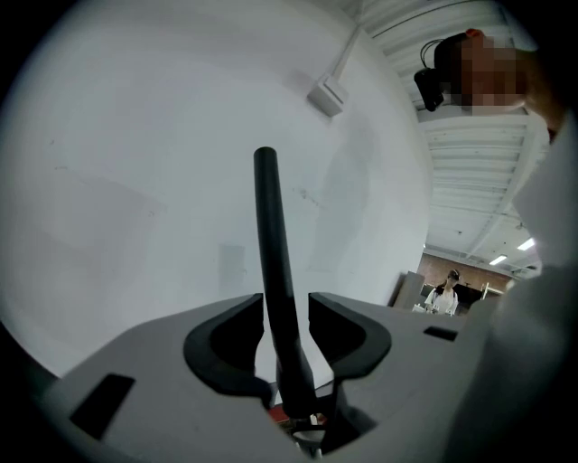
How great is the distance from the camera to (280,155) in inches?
9.51

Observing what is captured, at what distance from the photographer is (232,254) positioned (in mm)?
229

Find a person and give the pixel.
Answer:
(443, 294)

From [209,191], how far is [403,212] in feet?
2.92

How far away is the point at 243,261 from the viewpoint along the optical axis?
241mm

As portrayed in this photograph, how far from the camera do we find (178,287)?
7.32 inches

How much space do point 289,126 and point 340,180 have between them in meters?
0.18

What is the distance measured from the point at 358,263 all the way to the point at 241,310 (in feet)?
1.56

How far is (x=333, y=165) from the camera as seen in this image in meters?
0.31

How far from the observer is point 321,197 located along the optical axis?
31.0 cm

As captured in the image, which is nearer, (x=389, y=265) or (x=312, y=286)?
(x=312, y=286)

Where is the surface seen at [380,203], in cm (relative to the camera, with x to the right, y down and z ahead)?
(35.5, -10.2, 46.6)

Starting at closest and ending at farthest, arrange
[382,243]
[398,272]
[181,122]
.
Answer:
[181,122] → [382,243] → [398,272]

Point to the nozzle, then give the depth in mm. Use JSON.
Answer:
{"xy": [274, 263], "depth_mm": 100}

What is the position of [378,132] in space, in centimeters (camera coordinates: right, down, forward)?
(35.2, -38.4, 40.9)

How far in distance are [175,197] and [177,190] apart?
0.037ft

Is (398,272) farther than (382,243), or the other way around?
(398,272)

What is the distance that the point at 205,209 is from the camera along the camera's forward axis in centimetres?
19.5

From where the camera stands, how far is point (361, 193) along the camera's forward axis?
0.39 metres
